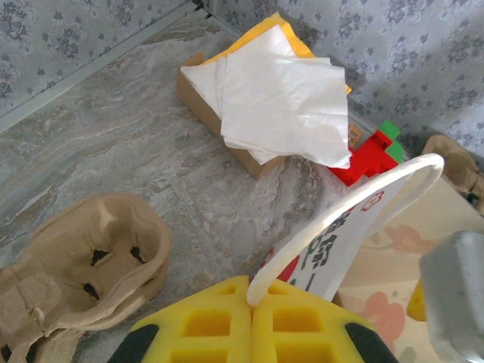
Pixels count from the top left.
If a grayscale depth render shows close things white and distant things black, which would be whiter, the white bag handle located at <268, 274> or the brown cup carrier located at <93, 264>? the white bag handle
To set a sponge in the opposite half of the image from the brown cup carrier located at <93, 264>, should the robot put it in the right or left half? right
Suppose someone stood far beyond both objects, looking straight back toward the camera. Which would be farther from them, the brown cup carrier located at <93, 264> or the white bag handle located at <268, 274>? the white bag handle
